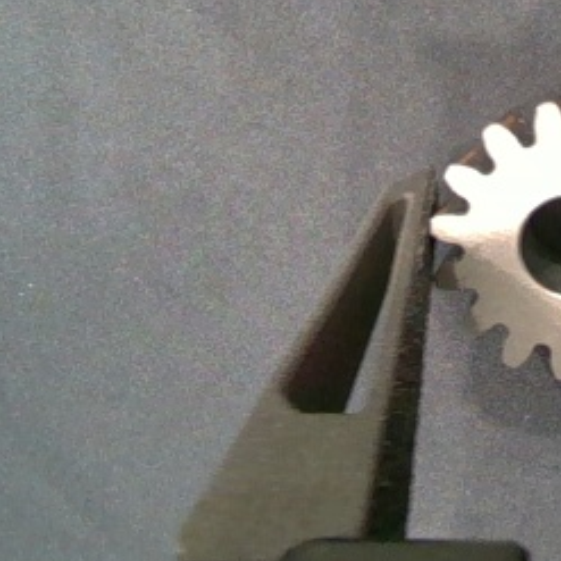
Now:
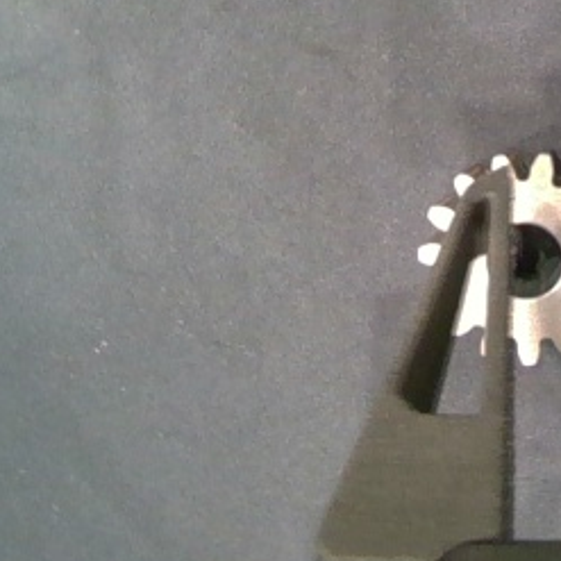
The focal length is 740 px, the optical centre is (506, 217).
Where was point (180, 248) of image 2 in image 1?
[121, 169]
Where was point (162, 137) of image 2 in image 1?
[96, 24]
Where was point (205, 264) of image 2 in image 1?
[152, 190]
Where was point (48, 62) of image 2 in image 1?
out of view
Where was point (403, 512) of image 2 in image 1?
on the gripper
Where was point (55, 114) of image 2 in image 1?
out of view
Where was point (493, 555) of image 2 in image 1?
on the gripper
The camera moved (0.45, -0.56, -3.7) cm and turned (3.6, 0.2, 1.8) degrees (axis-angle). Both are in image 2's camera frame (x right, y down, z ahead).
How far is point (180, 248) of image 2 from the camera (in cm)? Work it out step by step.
In image 1: (121, 169)
Lens distortion: small
With the camera's turn undone = (121, 169) rotated by (-3.6, -0.2, -1.8) degrees = (118, 228)
Shift in x = 118 − 180 = -62 px
Pixels from centre = 118 − 506 = -388 px
Depth = (focal length × move right − pixels from centre × move ahead) / shift = (740 × 0.45 − (-388) × (-3.7)) / (-62) = (333 − 1435.6) / (-62) = -1102.6 / (-62) = 17.8 cm
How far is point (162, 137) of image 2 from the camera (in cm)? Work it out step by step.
In image 1: (96, 24)
Lens distortion: small
With the camera's turn undone = (96, 24) rotated by (-3.6, -0.2, -1.8) degrees = (93, 85)
Shift in x = 93 − 162 = -69 px
Pixels from centre = 93 − 506 = -413 px
Depth = (focal length × move right − pixels from centre × move ahead) / shift = (740 × 0.45 − (-413) × (-3.7)) / (-69) = (333 − 1528.1) / (-69) = -1195.1 / (-69) = 17.3 cm
